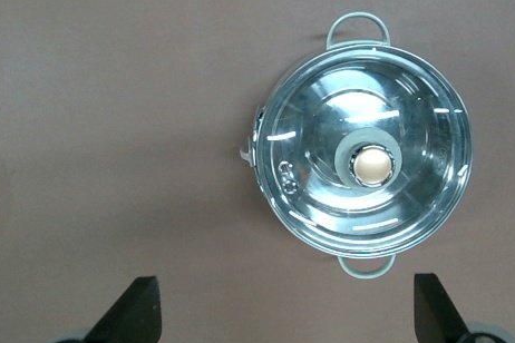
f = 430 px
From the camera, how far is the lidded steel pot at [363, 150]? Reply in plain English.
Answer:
The camera sees the lidded steel pot at [363, 150] at a depth of 0.439 m.
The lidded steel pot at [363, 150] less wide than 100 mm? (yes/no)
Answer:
no
